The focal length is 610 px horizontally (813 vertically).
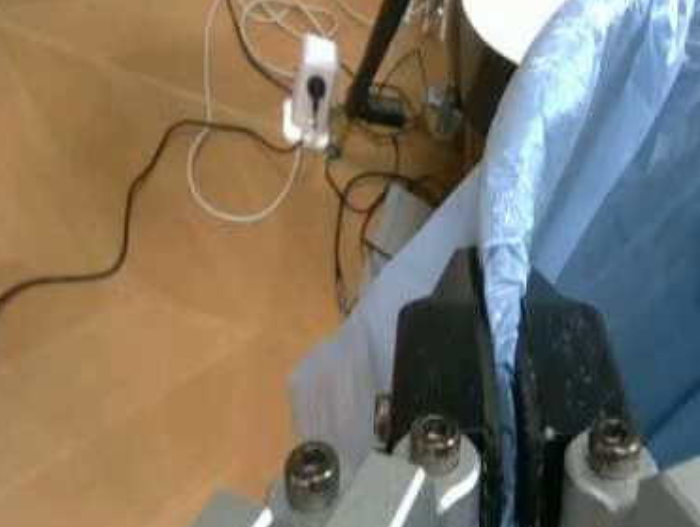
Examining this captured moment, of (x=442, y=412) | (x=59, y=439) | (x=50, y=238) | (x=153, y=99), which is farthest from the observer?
(x=153, y=99)

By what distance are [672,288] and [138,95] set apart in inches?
48.56

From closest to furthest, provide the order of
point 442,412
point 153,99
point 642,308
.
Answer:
point 442,412 → point 642,308 → point 153,99

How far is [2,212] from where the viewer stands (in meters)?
1.090

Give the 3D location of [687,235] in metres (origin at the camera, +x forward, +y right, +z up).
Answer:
(0.189, 0.113, 0.007)

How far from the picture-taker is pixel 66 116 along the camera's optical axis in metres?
1.218

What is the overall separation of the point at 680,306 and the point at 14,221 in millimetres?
1106

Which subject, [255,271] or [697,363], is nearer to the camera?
[697,363]

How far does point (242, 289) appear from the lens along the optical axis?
1134 mm

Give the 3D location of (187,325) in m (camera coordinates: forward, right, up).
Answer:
(1.072, -0.265, -0.080)

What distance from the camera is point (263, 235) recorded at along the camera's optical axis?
47.46 inches

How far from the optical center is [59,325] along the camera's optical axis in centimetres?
101.7

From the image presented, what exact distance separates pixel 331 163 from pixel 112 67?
1.489 feet

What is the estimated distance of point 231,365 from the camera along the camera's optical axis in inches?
41.64

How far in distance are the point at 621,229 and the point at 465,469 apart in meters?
0.128

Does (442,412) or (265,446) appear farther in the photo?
(265,446)

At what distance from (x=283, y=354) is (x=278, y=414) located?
0.289ft

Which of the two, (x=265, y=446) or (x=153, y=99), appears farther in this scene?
(x=153, y=99)

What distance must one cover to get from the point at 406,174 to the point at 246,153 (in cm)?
35.3

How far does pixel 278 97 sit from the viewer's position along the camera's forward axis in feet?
4.572

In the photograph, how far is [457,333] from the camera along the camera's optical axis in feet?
0.351

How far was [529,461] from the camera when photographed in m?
0.093

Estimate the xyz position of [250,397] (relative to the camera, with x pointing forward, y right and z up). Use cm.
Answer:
(103.7, -15.9, -16.7)
